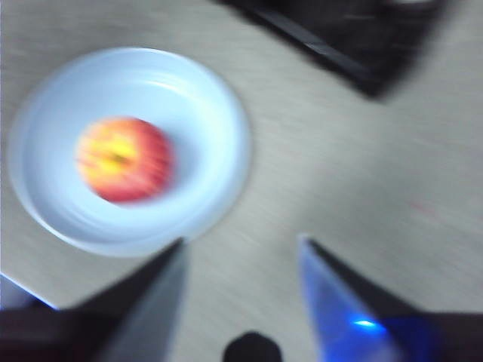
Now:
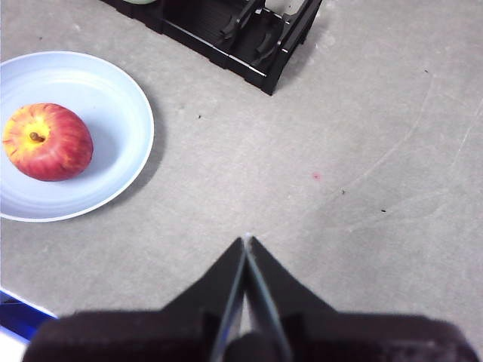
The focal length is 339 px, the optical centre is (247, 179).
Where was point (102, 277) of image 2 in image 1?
hidden
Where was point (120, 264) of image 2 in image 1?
[199, 303]
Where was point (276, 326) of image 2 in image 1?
on the gripper
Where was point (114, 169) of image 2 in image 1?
[194, 189]
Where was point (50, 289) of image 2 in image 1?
hidden
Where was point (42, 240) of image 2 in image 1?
[117, 268]
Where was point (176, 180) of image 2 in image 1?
[261, 207]
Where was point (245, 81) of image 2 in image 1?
[346, 87]
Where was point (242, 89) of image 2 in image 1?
[342, 97]
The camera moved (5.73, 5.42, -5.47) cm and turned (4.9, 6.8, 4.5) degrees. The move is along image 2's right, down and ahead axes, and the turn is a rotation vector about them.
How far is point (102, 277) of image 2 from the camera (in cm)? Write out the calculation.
Same point in image 1: hidden, so can't triangulate
Depth by eye: about 32.7 cm
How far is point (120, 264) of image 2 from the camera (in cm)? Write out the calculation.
Same point in image 1: (199, 303)
Lens distortion: small
With the camera's turn undone = (199, 303) rotated by (-4.9, -6.8, -4.5) degrees = (166, 346)
Shift in y = 346 - 264 = 82 px
Pixels from centre = 346 - 179 = 167 px
Depth = (focal length * move down - pixels from centre * move ahead) / shift = (339 * 5.42 - 167 * (-5.47)) / 82 = (1837.38 - (-913.49)) / 82 = 2750.87 / 82 = 33.5 cm
